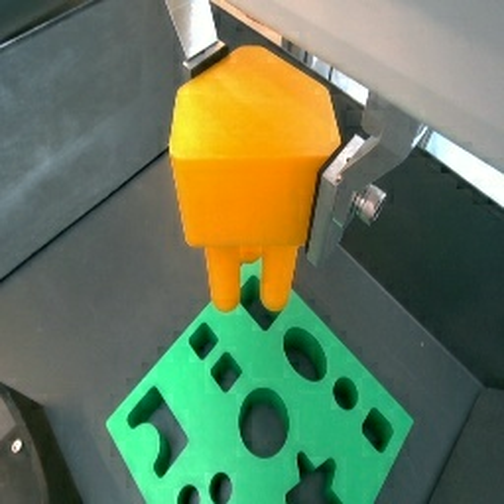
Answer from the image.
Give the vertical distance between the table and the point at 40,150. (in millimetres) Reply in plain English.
Its height is 77 mm.
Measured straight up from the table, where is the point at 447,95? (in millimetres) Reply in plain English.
It's 345 mm up.
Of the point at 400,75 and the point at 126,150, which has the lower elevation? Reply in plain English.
The point at 126,150 is lower.
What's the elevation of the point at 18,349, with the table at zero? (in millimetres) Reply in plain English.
It's 0 mm up.
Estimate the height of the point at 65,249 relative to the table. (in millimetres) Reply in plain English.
Its height is 0 mm.
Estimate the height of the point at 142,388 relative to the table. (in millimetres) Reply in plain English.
Its height is 49 mm.
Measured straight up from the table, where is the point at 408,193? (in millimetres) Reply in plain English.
Its height is 124 mm.
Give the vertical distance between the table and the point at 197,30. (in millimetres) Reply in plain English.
Its height is 315 mm.
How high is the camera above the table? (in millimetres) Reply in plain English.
The camera is at 386 mm.
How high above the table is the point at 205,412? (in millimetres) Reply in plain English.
Its height is 49 mm.
